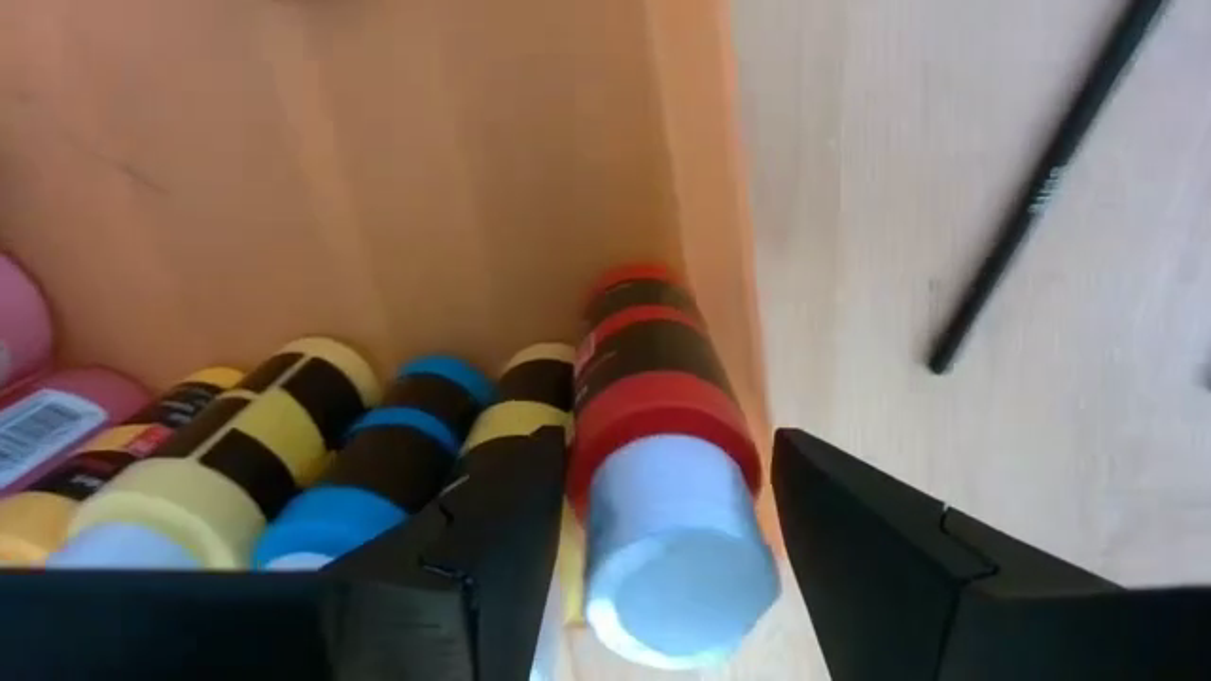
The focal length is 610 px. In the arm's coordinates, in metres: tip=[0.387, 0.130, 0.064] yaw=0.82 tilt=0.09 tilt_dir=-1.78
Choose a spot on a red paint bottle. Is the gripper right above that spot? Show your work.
Red paint bottle: at (653, 407)
Where the gripper would land: (667, 453)
Offset right in the image ≈ -0.002 m
Offset up in the image ≈ 0.014 m
Image right, in the arm's axes = (cos(yaw), sin(yaw)) = (cos(0.82), sin(0.82)) = (0.682, 0.731)
Image up, in the arm's axes = (-sin(yaw), cos(yaw)) = (-0.731, 0.682)
Move = offset right * image right + offset up * image up = -0.002 * (0.682, 0.731) + 0.014 * (-0.731, 0.682) = (-0.012, 0.008) m
New position = tip + move = (0.387, 0.130) + (-0.012, 0.008) = (0.375, 0.138) m
Length of the move = sqrt((-0.012)^2 + 0.008^2) = 0.014 m
Lined up (within 0.02 m)? 0.014 < 0.02, so yes
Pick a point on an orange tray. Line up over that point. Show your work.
Orange tray: at (379, 169)
Where the gripper would land: (667, 453)
Offset right in the image ≈ -0.076 m
Offset up in the image ≈ 0.042 m
Image right, in the arm's axes = (cos(yaw), sin(yaw)) = (cos(0.82), sin(0.82)) = (0.682, 0.731)
Image up, in the arm's axes = (-sin(yaw), cos(yaw)) = (-0.731, 0.682)
Move = offset right * image right + offset up * image up = -0.076 * (0.682, 0.731) + 0.042 * (-0.731, 0.682) = (-0.083, -0.027) m
New position = tip + move = (0.387, 0.130) + (-0.083, -0.027) = (0.304, 0.103) m
Length of the move = sqrt((-0.083)^2 + (-0.027)^2) = 0.087 m
Lined up before moving (within 0.02 m)? 0.087 >= 0.02, so no
